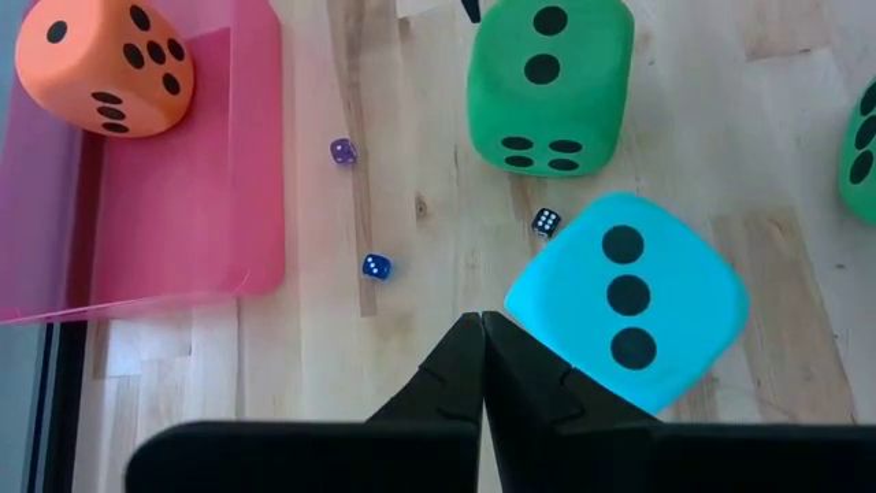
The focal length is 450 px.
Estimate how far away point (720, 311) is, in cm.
17.2
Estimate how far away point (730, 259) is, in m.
0.247
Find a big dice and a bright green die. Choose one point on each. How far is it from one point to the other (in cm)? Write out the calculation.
Big dice: at (627, 299), depth ≈ 18.1 cm
Bright green die: at (549, 70), depth ≈ 21.3 cm
Offset across the image ≈ 10.9 cm
Depth offset = 21.3 − 18.1 = 3.2 cm
Straight-line distance = √(offset across the image² + depth offset²) = √(10.9² + 3.2²) = 11.4 cm
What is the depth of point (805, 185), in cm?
24.6
